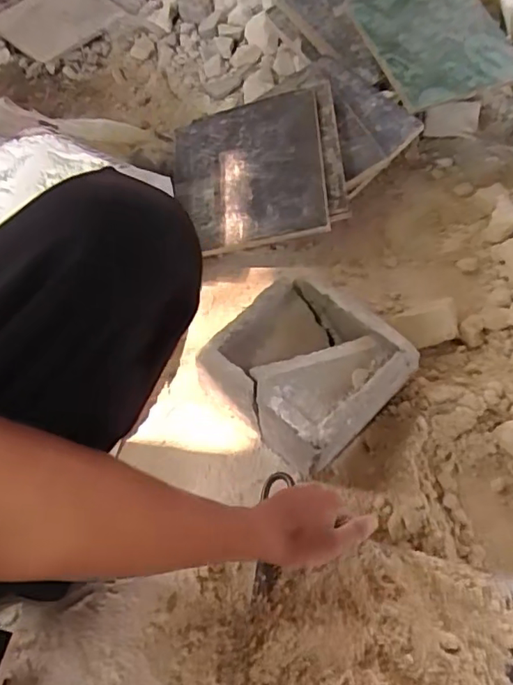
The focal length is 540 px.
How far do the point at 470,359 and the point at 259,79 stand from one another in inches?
27.05

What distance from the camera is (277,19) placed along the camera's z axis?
1024 mm

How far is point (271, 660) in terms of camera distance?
0.477 meters

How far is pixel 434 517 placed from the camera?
2.063 feet

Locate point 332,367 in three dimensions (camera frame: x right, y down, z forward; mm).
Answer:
(93, 30, 672)

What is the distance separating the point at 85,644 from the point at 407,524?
38.6 centimetres

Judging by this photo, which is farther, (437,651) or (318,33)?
(318,33)

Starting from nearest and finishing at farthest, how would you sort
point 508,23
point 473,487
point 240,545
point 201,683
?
point 240,545, point 201,683, point 473,487, point 508,23

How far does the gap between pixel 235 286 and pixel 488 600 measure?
53.6cm

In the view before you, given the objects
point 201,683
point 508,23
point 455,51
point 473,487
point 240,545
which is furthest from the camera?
point 508,23

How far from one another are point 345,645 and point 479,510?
0.269m

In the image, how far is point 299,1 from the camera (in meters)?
0.982

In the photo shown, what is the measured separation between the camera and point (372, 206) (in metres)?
0.940

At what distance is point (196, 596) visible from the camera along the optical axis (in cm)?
62.0

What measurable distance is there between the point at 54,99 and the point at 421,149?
72.6cm

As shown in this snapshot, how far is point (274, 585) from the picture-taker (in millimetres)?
513

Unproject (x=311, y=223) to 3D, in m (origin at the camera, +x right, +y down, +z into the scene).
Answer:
(0.082, -0.177, 0.800)

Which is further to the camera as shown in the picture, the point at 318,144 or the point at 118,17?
the point at 118,17

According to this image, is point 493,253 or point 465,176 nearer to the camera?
point 493,253

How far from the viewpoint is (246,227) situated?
82.6 centimetres

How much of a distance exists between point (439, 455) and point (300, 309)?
256 mm

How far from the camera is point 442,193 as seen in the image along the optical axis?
3.129 ft

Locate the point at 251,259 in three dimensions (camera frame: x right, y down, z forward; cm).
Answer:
(-0.8, -13.5, 88.2)
